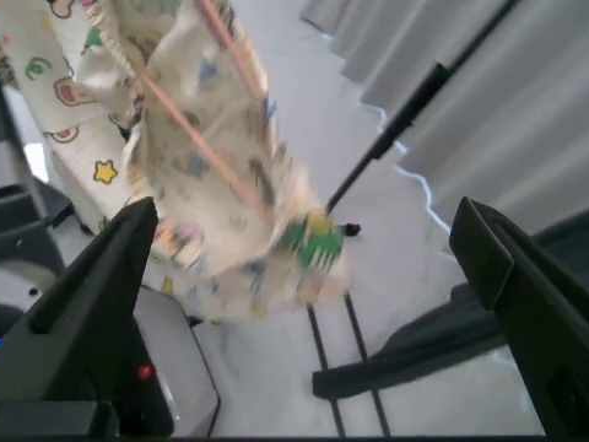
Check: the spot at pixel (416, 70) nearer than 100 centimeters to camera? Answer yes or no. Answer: No.
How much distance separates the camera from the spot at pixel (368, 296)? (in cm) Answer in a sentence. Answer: The camera is 136 centimeters from the spot at pixel (368, 296).
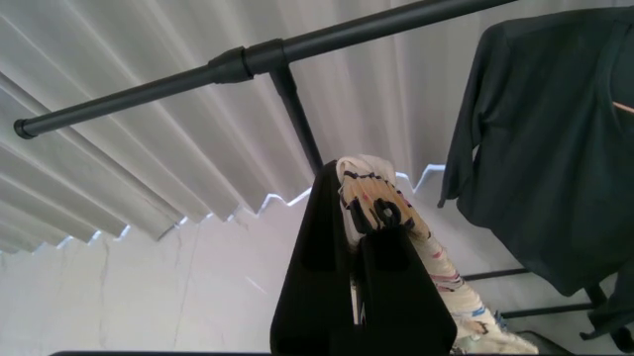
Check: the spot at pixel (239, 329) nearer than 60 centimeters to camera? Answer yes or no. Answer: No.
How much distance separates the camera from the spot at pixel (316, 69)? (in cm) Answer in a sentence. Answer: The camera is 102 centimeters from the spot at pixel (316, 69).
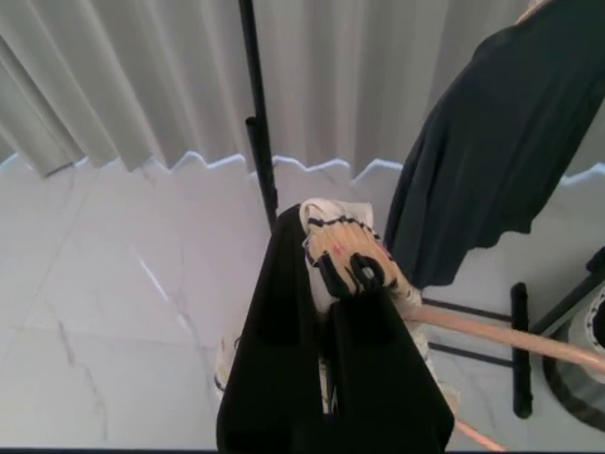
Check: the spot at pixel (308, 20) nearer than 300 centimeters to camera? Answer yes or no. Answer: Yes.
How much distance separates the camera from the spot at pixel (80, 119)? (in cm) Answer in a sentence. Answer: The camera is 150 centimeters from the spot at pixel (80, 119).
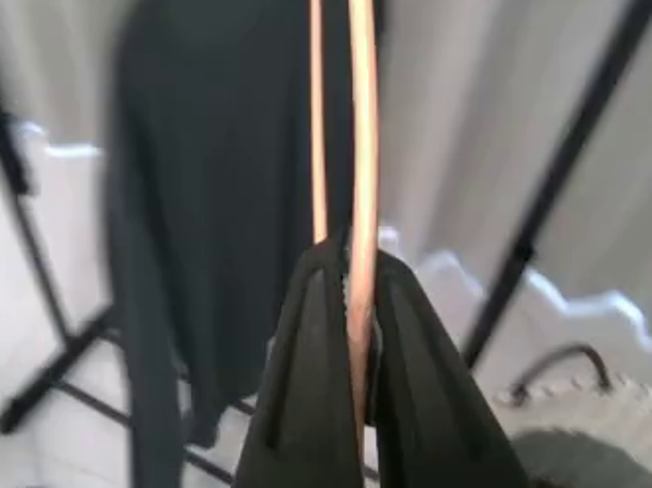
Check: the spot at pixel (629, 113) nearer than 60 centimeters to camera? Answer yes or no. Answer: No.
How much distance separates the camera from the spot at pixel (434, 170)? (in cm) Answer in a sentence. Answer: The camera is 144 centimeters from the spot at pixel (434, 170).
